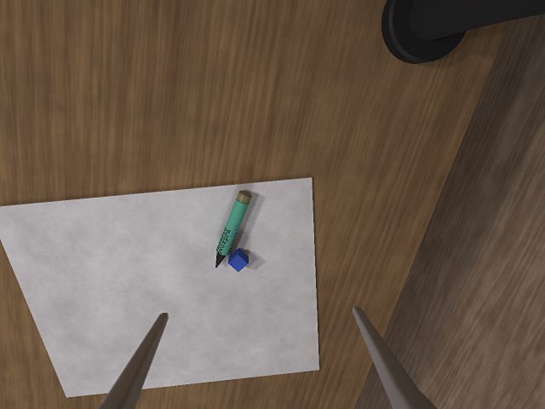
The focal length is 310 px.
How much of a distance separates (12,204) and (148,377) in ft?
1.05

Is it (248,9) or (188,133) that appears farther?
(188,133)

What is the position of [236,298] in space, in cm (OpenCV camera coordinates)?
(-5.3, 13.7, 45.1)

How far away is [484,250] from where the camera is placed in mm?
628

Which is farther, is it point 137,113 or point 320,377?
point 320,377

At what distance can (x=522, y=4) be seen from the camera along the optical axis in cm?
19.1

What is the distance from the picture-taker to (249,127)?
1.228 ft

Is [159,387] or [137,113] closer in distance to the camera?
[137,113]

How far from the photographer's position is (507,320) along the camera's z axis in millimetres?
552

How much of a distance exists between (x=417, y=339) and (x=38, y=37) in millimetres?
922

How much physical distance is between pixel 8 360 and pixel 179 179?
1.299ft

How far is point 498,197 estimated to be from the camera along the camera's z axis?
619mm

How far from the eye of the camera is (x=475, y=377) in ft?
1.96

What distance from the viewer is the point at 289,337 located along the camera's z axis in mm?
481

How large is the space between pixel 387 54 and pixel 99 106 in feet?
1.10

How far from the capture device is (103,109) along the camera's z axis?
0.36m

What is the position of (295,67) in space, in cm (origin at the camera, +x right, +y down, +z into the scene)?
(2.7, -15.6, 35.5)
